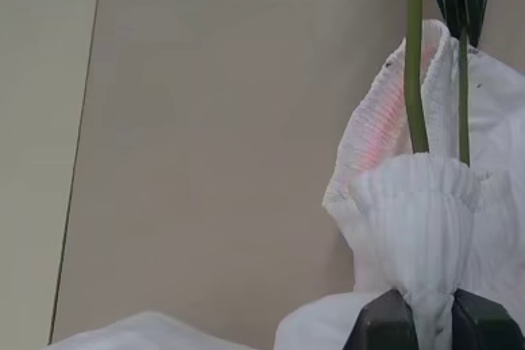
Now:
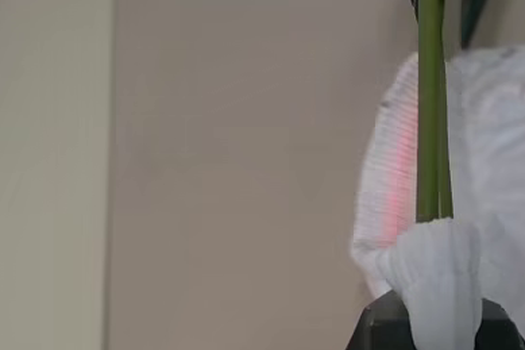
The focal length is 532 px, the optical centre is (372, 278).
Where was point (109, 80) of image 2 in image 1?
[85, 46]
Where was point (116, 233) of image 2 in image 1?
[79, 184]
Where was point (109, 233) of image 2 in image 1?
[72, 184]
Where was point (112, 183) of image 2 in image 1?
[79, 139]
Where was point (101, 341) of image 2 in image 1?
[54, 280]
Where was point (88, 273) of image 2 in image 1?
[47, 218]
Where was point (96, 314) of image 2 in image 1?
[51, 255]
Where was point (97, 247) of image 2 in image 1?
[59, 196]
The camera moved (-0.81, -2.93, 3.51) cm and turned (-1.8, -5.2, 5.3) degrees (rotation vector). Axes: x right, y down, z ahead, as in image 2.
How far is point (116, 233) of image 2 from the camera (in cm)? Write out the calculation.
In image 1: (79, 184)
Lens distortion: small
Without the rotation = (79, 184) rotated by (1.8, 5.2, -5.3) degrees = (130, 196)
Shift in y = 196 - 233 = -37 px
Pixels from centre = 196 - 278 = -82 px
Depth = (focal length * move down - pixels from centre * move ahead) / shift = (532 * (-2.93) - (-82) * 3.51) / (-37) = (-1558.76 - (-287.82)) / (-37) = -1270.94 / (-37) = 34.3 cm
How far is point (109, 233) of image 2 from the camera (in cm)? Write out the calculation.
In image 1: (72, 184)
Lens distortion: small
Without the rotation = (72, 184) rotated by (1.8, 5.2, -5.3) degrees = (124, 196)
Shift in y = 196 - 233 = -37 px
Pixels from centre = 196 - 278 = -82 px
Depth = (focal length * move down - pixels from centre * move ahead) / shift = (532 * (-2.93) - (-82) * 3.51) / (-37) = (-1558.76 - (-287.82)) / (-37) = -1270.94 / (-37) = 34.3 cm
